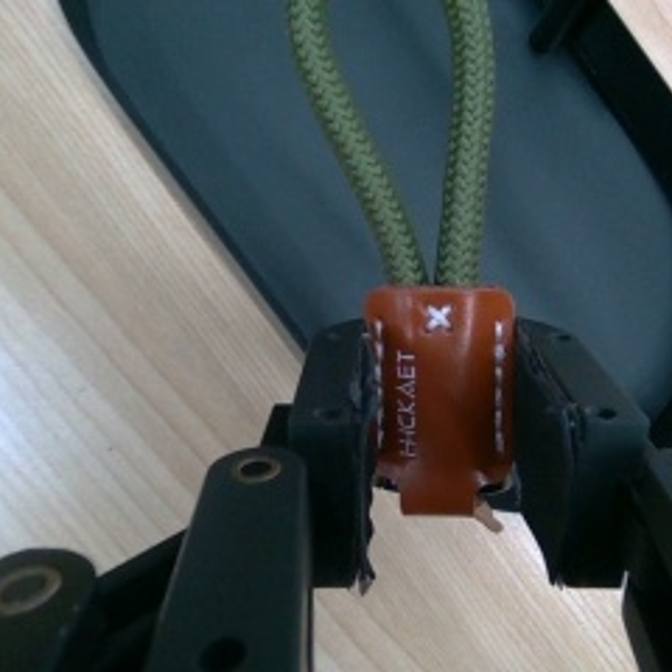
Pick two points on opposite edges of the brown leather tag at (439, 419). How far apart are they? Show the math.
Real size ~ 3.7 cm
Endpoints: (439, 287), (439, 513)
Size in the image = 513 - 287 = 226 px
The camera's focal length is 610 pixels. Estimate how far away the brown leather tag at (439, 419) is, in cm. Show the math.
Distance = focal length * real size / size in the image = 610 * 3.7 / 226 = 10.0 cm
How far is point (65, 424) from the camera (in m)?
0.22
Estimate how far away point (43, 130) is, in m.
0.22
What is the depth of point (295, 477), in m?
0.07
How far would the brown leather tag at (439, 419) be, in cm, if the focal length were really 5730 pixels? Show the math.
Distance = focal length * real size / size in the image = 5730 * 3.7 / 226 = 93.8 cm
